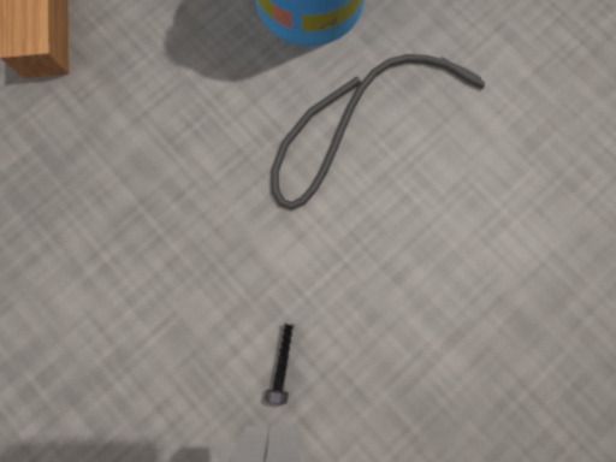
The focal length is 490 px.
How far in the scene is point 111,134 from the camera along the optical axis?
277 millimetres

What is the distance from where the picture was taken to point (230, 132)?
0.277 metres

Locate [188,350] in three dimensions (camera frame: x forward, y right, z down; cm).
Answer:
(25.5, -6.2, 6.2)

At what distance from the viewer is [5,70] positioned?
28.4 centimetres

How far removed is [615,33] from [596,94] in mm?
41

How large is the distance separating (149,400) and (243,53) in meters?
0.197

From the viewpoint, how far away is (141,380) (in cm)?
25.3

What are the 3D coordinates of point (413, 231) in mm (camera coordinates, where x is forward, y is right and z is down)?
(266, 57, 0)

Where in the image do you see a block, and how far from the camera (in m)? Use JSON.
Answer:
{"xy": [35, 36], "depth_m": 0.263}

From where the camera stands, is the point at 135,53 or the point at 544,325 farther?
the point at 135,53

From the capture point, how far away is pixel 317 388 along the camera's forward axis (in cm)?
25.2

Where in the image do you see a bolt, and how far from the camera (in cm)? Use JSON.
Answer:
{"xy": [280, 372], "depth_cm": 24.5}

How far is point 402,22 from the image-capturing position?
0.946 feet

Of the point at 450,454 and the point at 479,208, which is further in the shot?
the point at 479,208

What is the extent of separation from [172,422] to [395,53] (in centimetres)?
23.5

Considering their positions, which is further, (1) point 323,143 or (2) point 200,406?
(1) point 323,143

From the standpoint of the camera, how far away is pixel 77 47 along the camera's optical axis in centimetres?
28.6

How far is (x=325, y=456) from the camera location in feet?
0.806

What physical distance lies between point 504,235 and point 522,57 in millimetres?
106
